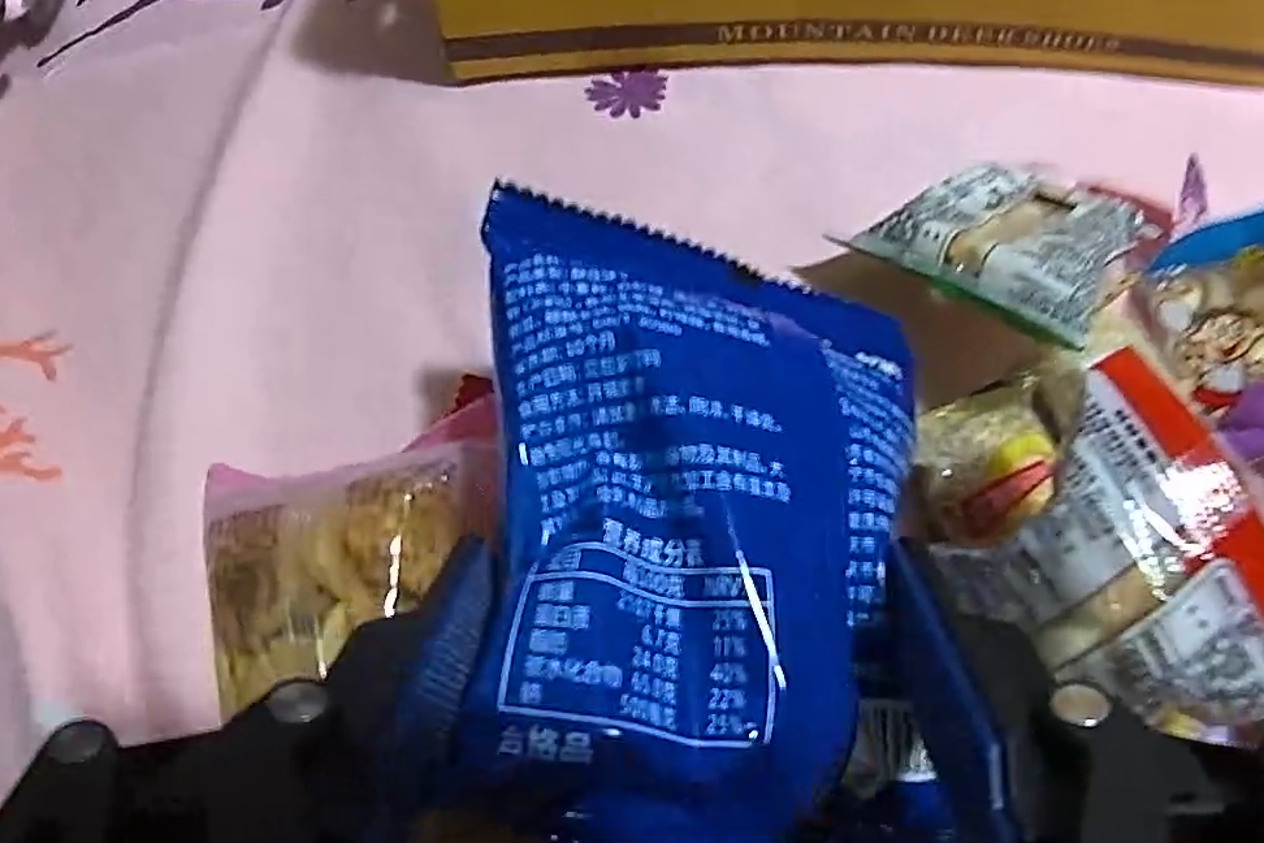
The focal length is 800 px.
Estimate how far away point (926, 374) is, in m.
0.19
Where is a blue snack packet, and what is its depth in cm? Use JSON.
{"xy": [688, 480], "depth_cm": 10.8}
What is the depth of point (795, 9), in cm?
23.4
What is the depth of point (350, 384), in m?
0.19
